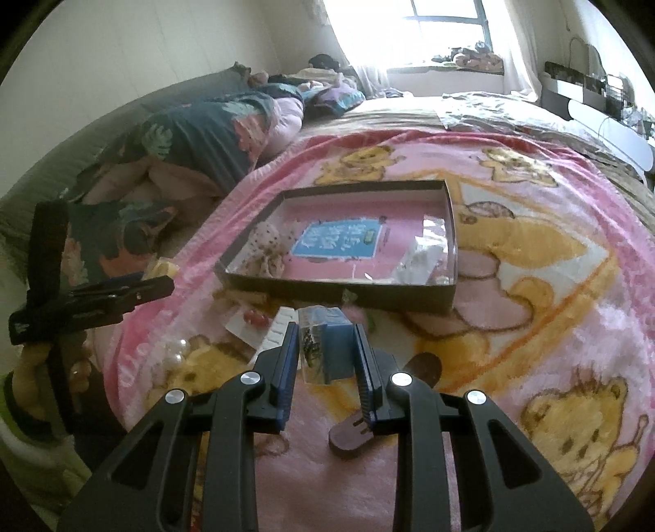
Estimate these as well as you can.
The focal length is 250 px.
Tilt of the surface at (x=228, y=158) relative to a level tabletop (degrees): 81
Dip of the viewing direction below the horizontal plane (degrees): 41
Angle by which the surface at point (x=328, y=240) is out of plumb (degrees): 87
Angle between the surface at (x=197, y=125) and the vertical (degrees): 29
